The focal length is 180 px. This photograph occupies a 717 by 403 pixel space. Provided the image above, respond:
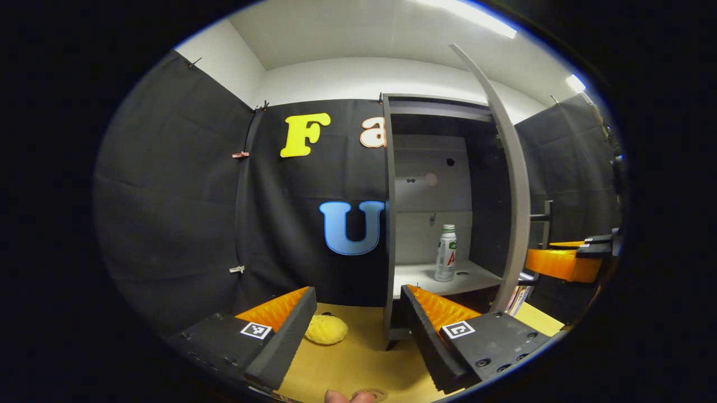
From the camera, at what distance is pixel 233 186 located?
0.801 meters

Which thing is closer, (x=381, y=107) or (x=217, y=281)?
(x=217, y=281)

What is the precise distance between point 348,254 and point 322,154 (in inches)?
23.19

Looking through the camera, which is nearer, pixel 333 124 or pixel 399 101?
pixel 399 101

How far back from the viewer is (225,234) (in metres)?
0.721

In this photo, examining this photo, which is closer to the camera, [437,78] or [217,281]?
[217,281]

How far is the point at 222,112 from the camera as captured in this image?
2.059 feet

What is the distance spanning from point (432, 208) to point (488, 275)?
372 millimetres

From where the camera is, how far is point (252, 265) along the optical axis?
85.4 cm

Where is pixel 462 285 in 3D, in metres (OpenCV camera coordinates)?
(0.308, 0.272, 0.409)

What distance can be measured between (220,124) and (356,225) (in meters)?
0.949

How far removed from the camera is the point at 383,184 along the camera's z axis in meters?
0.867

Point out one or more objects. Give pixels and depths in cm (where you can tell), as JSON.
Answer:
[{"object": "door", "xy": [512, 184]}, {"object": "shelf", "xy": [414, 280], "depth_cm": 50.1}, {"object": "bottle", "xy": [446, 253], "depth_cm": 47.5}, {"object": "cabinet", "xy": [428, 190], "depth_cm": 68.1}, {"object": "table", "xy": [358, 358]}]

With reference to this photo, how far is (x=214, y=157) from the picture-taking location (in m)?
0.647

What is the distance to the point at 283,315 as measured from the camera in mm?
91

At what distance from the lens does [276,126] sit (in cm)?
89.9

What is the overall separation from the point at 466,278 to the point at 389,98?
67.3cm

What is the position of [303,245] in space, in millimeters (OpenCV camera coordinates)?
(-272, 246, 860)
